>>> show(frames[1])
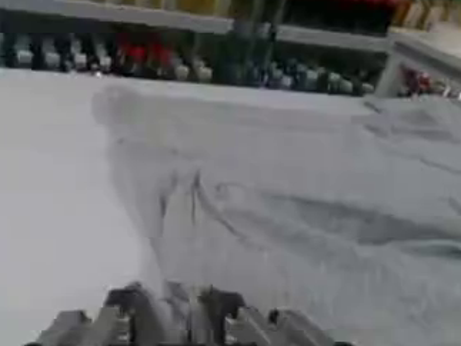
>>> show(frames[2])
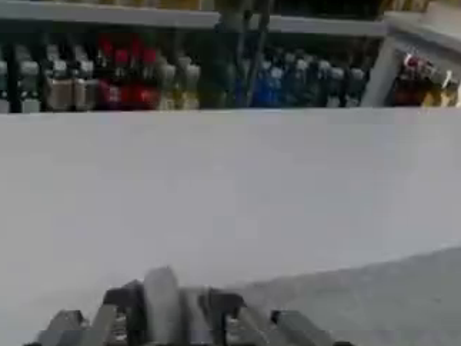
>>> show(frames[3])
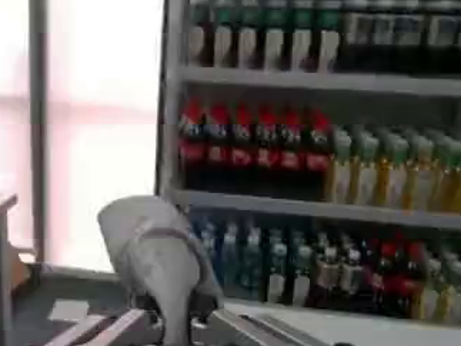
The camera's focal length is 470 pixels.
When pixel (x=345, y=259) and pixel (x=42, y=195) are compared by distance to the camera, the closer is pixel (x=345, y=259).
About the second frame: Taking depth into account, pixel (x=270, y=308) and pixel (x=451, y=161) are 29.6 centimeters apart.
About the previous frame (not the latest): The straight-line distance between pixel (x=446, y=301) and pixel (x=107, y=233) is 18.6 centimeters.
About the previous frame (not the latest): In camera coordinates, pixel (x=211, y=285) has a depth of 23.6 centimeters.
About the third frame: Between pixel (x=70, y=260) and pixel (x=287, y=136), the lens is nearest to pixel (x=287, y=136).
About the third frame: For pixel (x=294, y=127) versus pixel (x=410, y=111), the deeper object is pixel (x=410, y=111).
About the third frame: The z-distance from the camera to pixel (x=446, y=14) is 137.5 centimeters.
